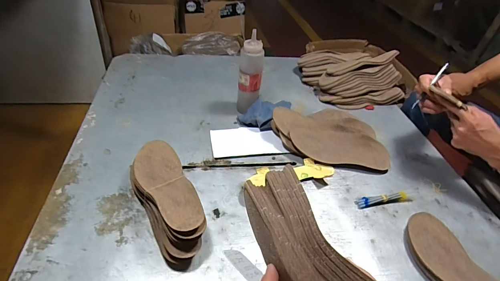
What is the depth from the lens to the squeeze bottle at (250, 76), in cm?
75.3
